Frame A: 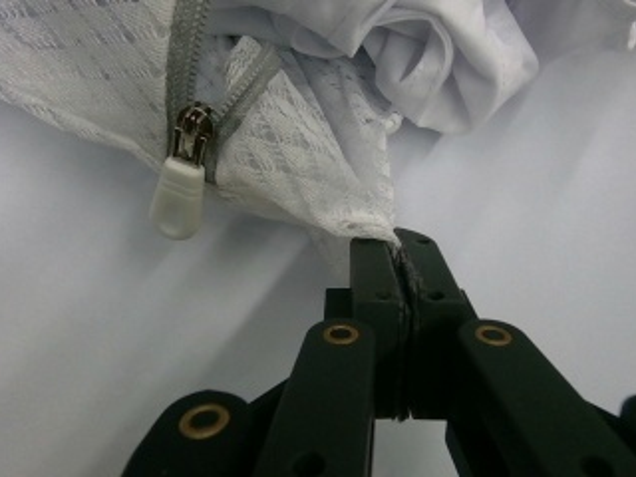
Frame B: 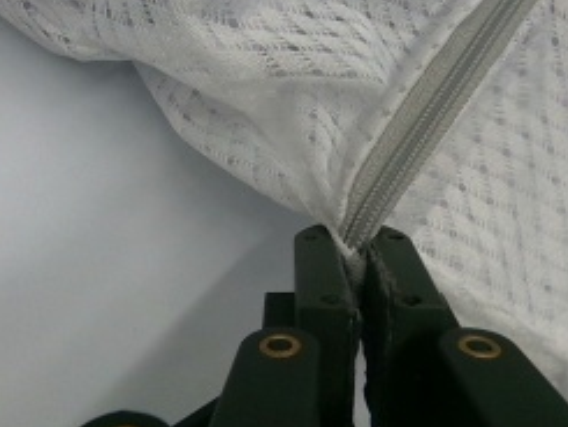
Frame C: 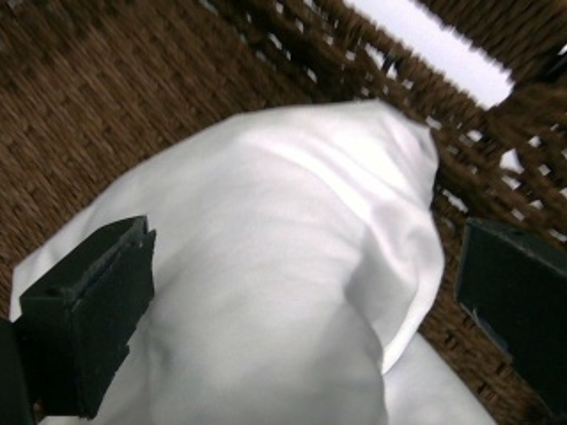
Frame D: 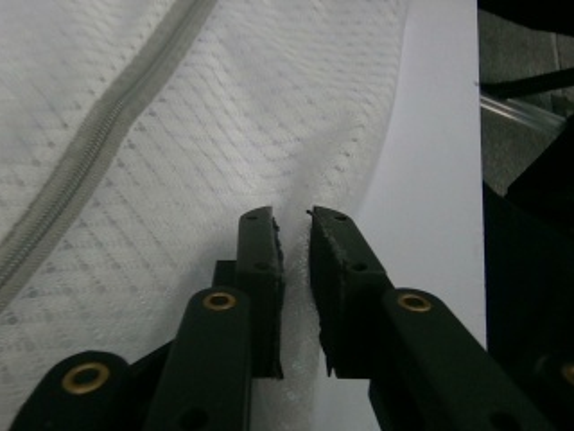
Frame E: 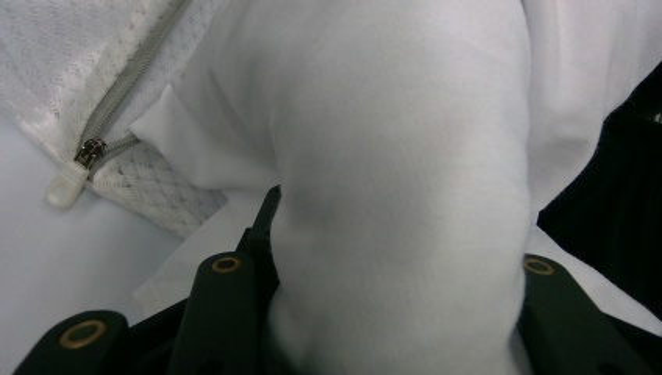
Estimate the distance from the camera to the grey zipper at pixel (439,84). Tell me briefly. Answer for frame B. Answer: The depth is 10.4 cm.
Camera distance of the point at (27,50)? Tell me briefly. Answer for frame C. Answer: Around 21.0 cm.
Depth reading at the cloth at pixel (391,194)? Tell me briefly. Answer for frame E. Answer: It's 5.5 cm away.
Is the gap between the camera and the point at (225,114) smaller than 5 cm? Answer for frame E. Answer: no
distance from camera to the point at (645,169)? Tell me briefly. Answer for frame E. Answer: Roughly 31.1 cm from the viewpoint.
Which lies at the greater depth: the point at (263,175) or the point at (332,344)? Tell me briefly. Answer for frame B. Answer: The point at (263,175) is the farther one.
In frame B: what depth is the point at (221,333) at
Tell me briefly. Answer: Roughly 12.6 cm from the viewpoint.
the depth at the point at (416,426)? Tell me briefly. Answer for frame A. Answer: Estimated at 11.1 cm.
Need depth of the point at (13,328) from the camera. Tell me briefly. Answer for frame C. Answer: About 6.1 cm from the camera.
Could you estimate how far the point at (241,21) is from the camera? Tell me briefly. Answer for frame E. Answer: It's about 7.8 cm away.
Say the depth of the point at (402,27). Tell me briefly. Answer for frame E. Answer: About 5.8 cm from the camera.
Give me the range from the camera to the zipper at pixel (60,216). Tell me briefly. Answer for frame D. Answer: I'd say 8.5 cm.
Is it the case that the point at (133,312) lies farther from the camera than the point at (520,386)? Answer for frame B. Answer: yes
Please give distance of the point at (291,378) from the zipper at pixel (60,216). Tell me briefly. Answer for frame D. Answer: About 6.8 cm apart.
